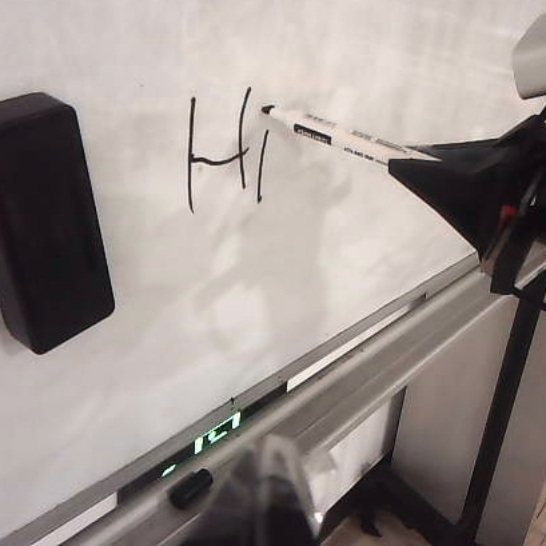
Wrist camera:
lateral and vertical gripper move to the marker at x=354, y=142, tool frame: right: 0.030 metres and down: 0.061 metres
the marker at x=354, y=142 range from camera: 0.388 metres
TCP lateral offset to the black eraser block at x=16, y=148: left: 0.122 metres
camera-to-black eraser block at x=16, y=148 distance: 0.263 metres
